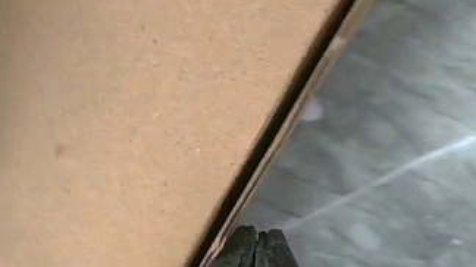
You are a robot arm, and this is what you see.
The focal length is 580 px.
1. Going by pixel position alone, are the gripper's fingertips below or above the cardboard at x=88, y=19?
Below
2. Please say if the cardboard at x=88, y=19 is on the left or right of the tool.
Left
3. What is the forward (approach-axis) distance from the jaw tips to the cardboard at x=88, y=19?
0.7 centimeters
